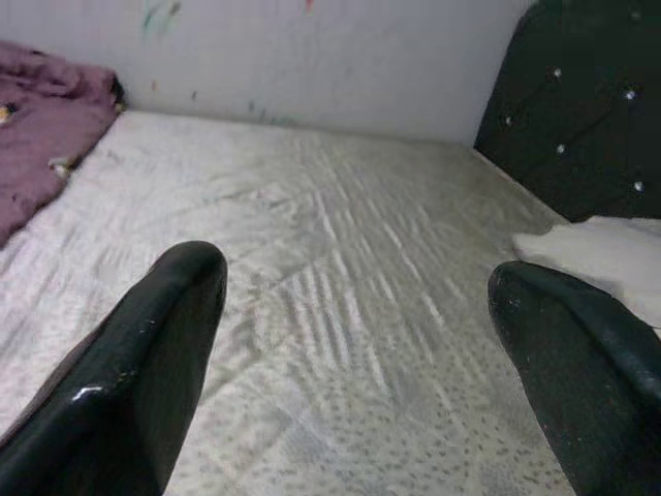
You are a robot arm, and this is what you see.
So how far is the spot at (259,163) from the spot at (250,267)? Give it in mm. About 465 millimeters.
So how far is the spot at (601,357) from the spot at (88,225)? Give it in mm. About 859 millimeters.
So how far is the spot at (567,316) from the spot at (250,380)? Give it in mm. About 523 millimeters.
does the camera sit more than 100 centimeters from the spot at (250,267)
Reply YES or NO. NO
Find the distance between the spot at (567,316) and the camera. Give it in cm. 7.6 centimeters or so.
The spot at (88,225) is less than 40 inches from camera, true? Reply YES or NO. YES
